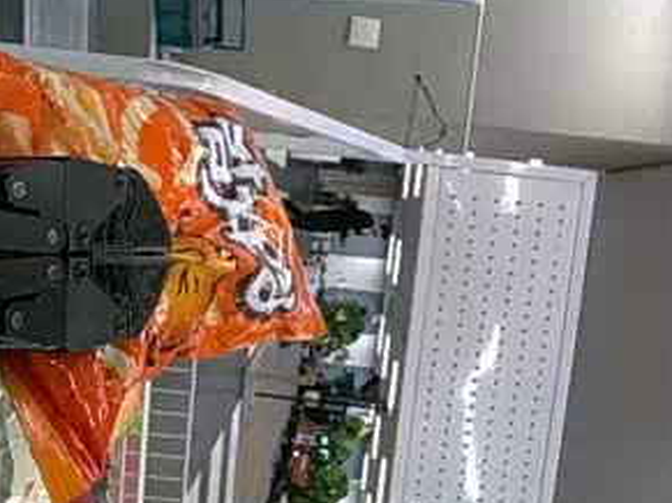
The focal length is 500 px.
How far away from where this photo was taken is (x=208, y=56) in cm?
219.1

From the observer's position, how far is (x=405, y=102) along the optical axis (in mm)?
2184

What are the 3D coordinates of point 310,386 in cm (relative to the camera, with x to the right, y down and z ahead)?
(-33.6, 180.0, 665.2)

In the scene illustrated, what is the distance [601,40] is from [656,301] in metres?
1.217

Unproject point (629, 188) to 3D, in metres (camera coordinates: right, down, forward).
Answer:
(1.581, -0.342, 2.676)

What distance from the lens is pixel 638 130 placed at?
2.127 metres

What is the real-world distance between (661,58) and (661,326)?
3.878 feet

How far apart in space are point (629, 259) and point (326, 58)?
6.068 feet

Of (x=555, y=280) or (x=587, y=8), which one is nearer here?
(x=555, y=280)

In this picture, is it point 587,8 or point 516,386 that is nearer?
point 516,386

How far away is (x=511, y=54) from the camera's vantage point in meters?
2.124

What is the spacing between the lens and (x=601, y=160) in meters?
2.556

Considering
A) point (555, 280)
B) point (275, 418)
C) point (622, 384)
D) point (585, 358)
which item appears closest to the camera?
point (555, 280)

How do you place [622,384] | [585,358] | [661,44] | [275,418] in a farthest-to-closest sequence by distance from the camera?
1. [275,418]
2. [585,358]
3. [622,384]
4. [661,44]

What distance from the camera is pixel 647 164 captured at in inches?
98.79

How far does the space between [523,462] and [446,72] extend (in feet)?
6.198

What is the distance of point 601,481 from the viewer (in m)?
2.569

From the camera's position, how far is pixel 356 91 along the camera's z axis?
85.93 inches

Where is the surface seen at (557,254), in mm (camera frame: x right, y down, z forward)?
(251, 4, 565)

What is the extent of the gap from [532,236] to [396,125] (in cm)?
172.1

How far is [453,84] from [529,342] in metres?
1.821

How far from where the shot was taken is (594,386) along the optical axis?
2766 mm

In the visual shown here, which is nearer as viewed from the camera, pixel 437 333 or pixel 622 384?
pixel 437 333
